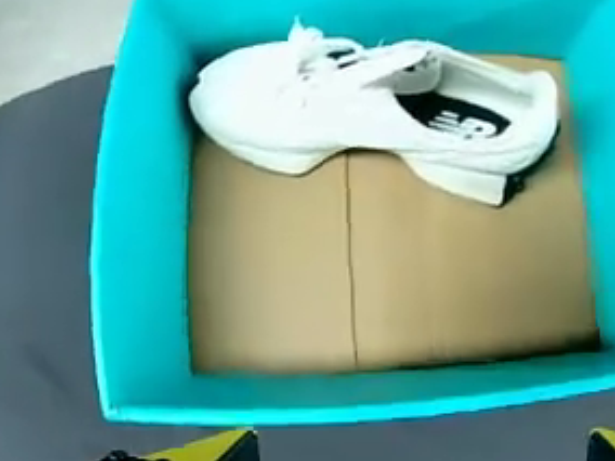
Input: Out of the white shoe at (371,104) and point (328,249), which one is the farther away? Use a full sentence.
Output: Of the white shoe at (371,104) and point (328,249), the more distant from the viewpoint is point (328,249).
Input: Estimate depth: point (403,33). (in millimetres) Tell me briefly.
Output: Point (403,33) is at a depth of 367 mm.
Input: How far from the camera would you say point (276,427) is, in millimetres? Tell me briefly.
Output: The distance between the lens and point (276,427) is 360 mm.
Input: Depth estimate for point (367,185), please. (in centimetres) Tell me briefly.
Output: The depth of point (367,185) is 38.0 cm.
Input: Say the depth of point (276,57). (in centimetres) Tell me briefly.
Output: In camera coordinates, point (276,57) has a depth of 32.9 cm.
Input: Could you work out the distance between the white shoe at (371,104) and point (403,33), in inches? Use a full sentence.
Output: Taking depth into account, the white shoe at (371,104) and point (403,33) are 5.3 in apart.
